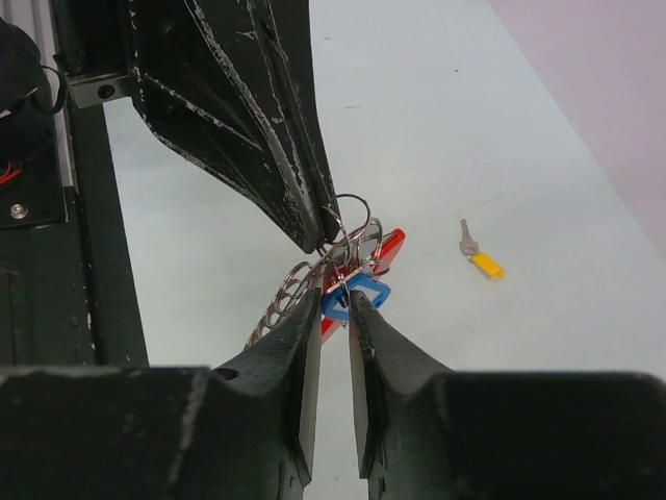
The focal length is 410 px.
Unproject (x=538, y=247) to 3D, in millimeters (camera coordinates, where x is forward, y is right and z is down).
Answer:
(545, 270, -6)

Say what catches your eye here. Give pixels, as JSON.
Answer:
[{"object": "keyring", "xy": [353, 235]}, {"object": "blue key", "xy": [364, 281]}]

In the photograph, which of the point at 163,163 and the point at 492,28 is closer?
the point at 163,163

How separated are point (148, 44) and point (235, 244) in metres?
0.32

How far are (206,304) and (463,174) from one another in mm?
383

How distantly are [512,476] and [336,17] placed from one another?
0.73 meters

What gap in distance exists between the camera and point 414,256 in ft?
1.61

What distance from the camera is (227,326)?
40.4 cm

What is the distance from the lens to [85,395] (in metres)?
0.03

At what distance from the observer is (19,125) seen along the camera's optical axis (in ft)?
1.28

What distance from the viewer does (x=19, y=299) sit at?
367 millimetres

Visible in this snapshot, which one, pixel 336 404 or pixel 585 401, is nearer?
pixel 585 401

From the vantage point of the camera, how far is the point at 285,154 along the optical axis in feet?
0.42

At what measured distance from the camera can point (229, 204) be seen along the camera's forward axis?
0.46 metres

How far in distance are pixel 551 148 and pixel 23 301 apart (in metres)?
0.71

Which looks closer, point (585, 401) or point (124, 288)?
point (585, 401)

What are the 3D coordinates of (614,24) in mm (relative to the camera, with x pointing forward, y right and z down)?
(584, 401, -330)

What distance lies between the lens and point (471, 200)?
552 mm
